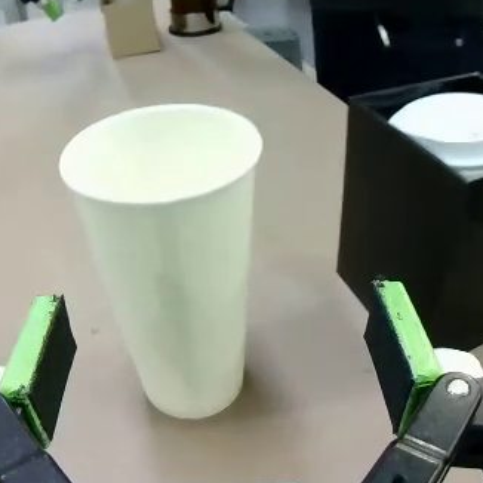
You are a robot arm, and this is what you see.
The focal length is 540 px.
the cup at [171, 245] aperture needed - 7.3 cm.
lens-to-dark brown drink at [194, 20] distance - 93.4 cm.
closer to camera (the black box at [460, 228] vs the cup at [171, 245]) - The cup.
